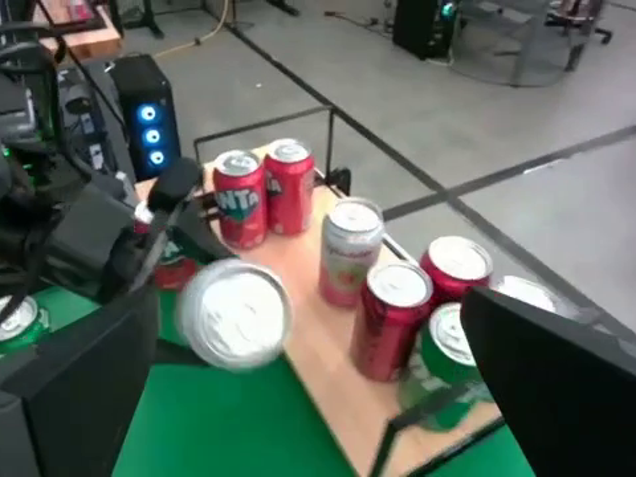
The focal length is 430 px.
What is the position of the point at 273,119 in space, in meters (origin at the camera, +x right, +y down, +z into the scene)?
(-0.267, -0.701, 2.516)

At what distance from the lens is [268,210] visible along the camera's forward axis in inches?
22.50

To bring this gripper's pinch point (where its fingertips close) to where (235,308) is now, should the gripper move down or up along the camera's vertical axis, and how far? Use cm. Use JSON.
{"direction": "down", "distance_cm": 2.1}

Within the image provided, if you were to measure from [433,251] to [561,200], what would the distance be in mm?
1997

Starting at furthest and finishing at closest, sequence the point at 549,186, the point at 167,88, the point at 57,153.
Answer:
the point at 549,186, the point at 167,88, the point at 57,153

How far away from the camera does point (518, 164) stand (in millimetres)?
2319

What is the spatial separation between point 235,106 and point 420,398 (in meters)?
2.642

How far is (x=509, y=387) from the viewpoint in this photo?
0.094 meters

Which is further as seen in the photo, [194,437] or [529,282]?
[194,437]

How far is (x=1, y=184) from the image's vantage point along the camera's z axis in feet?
0.726

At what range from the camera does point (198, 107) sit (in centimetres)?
271.6

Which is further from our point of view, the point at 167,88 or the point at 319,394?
the point at 167,88

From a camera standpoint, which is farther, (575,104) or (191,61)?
(191,61)

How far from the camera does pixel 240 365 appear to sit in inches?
9.43

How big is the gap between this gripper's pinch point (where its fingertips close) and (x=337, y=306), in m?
0.407

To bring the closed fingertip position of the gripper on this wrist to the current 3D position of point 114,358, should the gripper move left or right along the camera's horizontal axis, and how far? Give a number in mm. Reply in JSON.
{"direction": "left", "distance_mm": 39}

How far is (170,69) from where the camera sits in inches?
125.47

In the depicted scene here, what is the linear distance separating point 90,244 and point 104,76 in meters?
1.508

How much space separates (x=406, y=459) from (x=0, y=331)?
39.1 cm

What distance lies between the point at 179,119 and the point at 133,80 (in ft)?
2.359

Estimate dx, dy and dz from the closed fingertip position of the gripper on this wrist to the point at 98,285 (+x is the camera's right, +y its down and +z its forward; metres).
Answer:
(-0.138, 0.012, 0.148)

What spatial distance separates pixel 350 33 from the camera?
12.191 ft

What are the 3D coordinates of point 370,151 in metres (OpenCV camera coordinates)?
(0.281, -0.480, 2.402)

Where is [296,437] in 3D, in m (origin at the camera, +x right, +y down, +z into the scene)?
(-0.024, 0.205, 0.442)

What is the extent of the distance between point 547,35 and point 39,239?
12.081 ft

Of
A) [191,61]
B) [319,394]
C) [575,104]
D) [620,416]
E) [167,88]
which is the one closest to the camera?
[620,416]

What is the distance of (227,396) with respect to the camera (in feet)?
1.537
